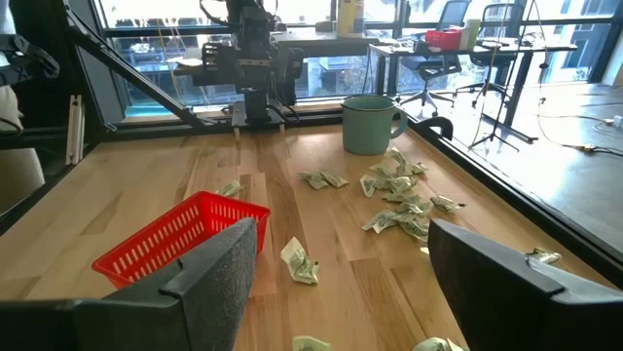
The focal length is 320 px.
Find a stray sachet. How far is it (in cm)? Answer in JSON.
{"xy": [304, 268], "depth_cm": 37.6}
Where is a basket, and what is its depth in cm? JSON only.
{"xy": [208, 213], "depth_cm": 41.9}
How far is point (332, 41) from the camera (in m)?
1.320
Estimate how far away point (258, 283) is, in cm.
35.8
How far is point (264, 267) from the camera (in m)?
0.379
